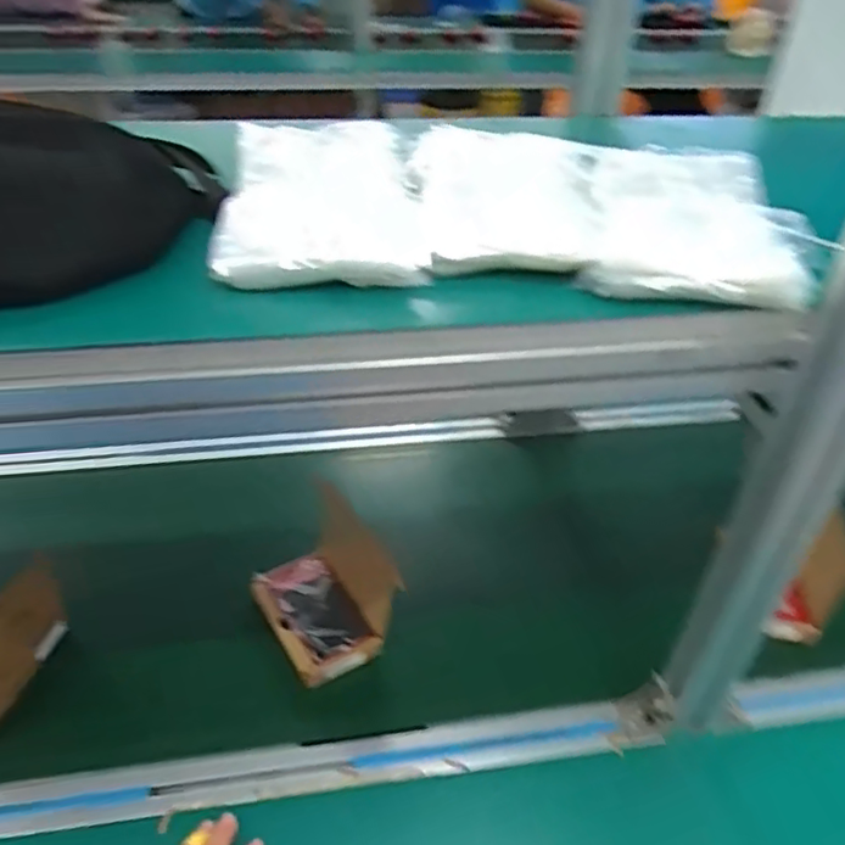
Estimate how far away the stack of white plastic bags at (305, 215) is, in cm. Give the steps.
Edges: (206, 259), (427, 257)
Physical size ~ 14.5 cm
Size in the image = sqrt((427 - 206)**2 + (259 - 257)**2) = 221 px
Focal length ~ 730 px
Depth = focal length * physical size / size in the image = 730 * 14.5 / 221 = 47.9 cm
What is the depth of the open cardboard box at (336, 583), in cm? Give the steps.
Edges: (327, 482), (307, 686)
Physical size ~ 21.2 cm
Size in the image = sqrt((327 - 307)**2 + (686 - 482)**2) = 205 px
Depth = focal length * physical size / size in the image = 730 * 21.2 / 205 = 75.5 cm
